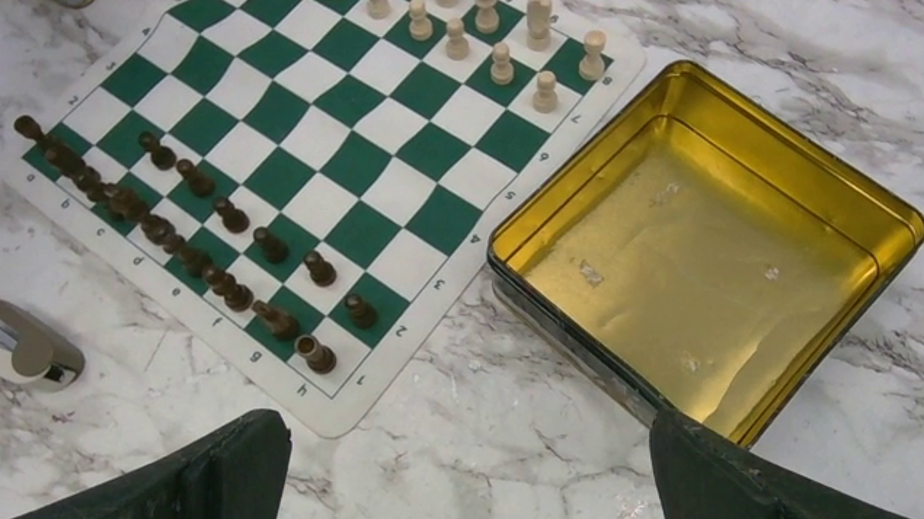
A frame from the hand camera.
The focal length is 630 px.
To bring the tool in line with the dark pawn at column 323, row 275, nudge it left.
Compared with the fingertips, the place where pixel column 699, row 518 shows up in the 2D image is lower.
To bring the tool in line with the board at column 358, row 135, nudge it left.
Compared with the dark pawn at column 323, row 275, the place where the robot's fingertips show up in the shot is lower.
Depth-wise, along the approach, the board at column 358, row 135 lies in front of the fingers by 30.0 cm.
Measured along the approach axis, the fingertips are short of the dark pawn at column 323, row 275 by 20.0 cm.
